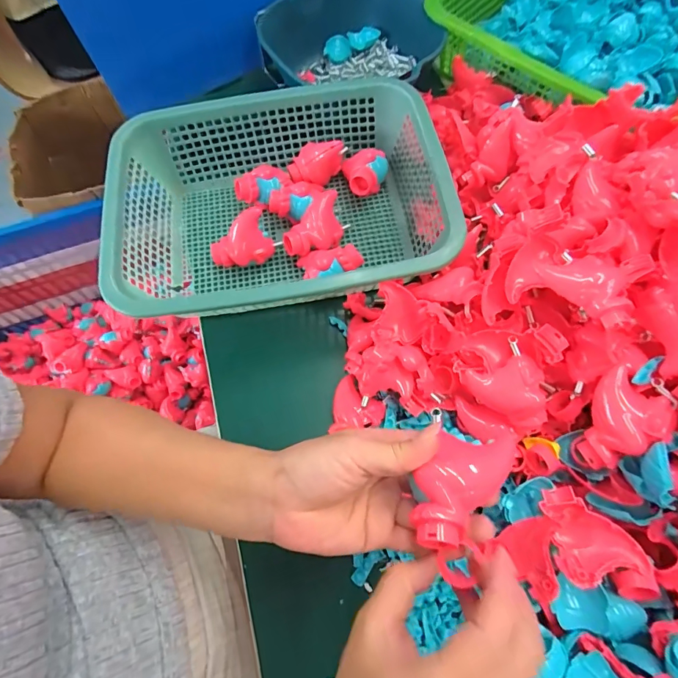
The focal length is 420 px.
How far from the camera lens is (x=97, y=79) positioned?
1.005 metres

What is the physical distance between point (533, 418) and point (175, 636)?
13.13 inches

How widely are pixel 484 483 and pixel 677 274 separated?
8.39 inches

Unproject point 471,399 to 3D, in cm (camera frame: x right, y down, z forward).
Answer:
(12.2, 5.6, 38.3)

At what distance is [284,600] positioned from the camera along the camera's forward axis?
0.366 m

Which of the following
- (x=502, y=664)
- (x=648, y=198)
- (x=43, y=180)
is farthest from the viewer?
(x=43, y=180)

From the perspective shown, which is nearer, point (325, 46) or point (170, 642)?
point (170, 642)

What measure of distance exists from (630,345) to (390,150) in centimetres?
34.7

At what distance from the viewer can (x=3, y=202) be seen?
4.761ft

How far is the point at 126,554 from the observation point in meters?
0.342

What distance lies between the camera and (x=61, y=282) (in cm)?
104.8

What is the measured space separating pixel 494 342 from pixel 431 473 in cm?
16.0

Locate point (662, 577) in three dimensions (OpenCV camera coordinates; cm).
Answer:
(22.9, 16.9, 29.5)

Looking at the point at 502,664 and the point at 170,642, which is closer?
the point at 502,664

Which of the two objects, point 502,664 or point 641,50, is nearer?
point 502,664

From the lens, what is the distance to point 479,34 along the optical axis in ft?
1.707

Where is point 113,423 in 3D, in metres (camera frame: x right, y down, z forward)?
(-0.173, 0.065, 0.319)

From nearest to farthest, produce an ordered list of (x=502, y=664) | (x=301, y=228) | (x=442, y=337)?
(x=502, y=664) → (x=442, y=337) → (x=301, y=228)

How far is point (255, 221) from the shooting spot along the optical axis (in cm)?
45.3

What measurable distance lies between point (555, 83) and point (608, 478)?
1.475 ft

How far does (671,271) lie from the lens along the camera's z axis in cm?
30.7

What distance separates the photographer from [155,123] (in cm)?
46.9

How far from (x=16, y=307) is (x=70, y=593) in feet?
3.407
